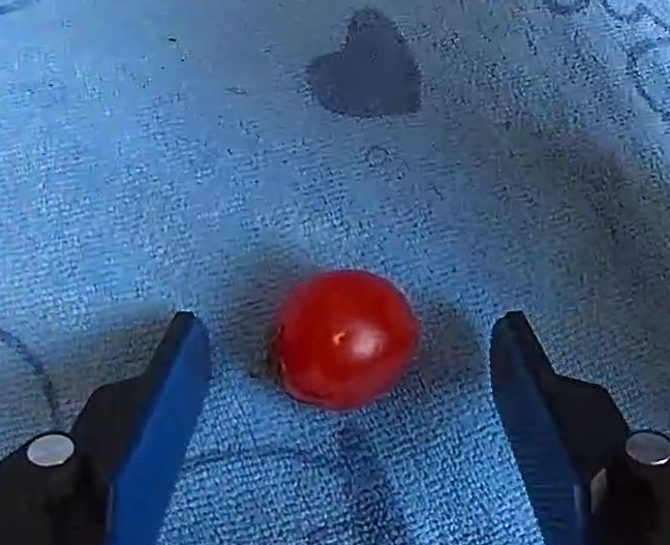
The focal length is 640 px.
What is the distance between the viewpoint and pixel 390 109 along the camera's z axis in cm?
15.6

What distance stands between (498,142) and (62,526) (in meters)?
0.13

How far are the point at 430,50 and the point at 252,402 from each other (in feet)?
0.34

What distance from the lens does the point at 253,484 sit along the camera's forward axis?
0.390 ft

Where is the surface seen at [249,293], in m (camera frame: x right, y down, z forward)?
(-0.018, 0.005, 0.135)

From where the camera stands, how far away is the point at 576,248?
0.14m

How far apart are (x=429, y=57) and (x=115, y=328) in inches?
4.21

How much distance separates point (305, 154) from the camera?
0.15m

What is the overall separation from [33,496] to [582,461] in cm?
7.1

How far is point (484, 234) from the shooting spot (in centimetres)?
14.5

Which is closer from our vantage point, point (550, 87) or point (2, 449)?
point (2, 449)

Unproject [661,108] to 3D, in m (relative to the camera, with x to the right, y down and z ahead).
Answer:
(0.097, -0.046, 0.166)

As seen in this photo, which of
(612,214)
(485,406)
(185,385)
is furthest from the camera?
(612,214)

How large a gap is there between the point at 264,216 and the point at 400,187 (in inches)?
1.28

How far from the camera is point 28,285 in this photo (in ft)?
0.42

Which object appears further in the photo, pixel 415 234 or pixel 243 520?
pixel 415 234

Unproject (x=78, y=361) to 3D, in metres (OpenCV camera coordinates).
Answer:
(-0.053, 0.020, 0.125)

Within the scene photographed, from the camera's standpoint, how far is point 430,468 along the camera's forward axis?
0.403ft

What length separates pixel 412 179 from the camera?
149 millimetres

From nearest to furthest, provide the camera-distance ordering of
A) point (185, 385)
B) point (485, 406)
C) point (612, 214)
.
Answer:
point (185, 385), point (485, 406), point (612, 214)

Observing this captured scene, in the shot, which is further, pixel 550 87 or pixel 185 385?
pixel 550 87

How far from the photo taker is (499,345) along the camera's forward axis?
0.12 metres
